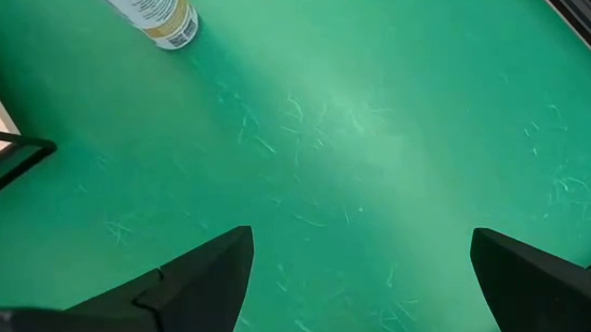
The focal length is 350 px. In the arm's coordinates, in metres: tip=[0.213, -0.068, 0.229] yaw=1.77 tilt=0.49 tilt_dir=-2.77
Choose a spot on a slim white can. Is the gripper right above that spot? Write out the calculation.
Slim white can: pixel (154, 9)
Going straight down, the gripper lands at: (365, 231)
Gap right in the picture ≈ -0.177 m
Gap up in the picture ≈ 0.188 m
Picture right, in the arm's axes = (cos(yaw), sin(yaw)) = (cos(1.77), sin(1.77)) = (-0.198, 0.980)
Picture up, in the arm's axes = (-sin(yaw), cos(yaw)) = (-0.980, -0.198)
Move = gap right × picture right + gap up × picture up = -0.177 × (-0.198, 0.980) + 0.188 × (-0.980, -0.198) = (-0.149, -0.211) m
Goal = tip + move = (0.213, -0.068) + (-0.149, -0.211) = (0.064, -0.279) m
Distance to move = √((-0.149)² + (-0.211)²) = 0.258 m
Lined up (within 0.02 m)? 0.258 ≥ 0.02, so no
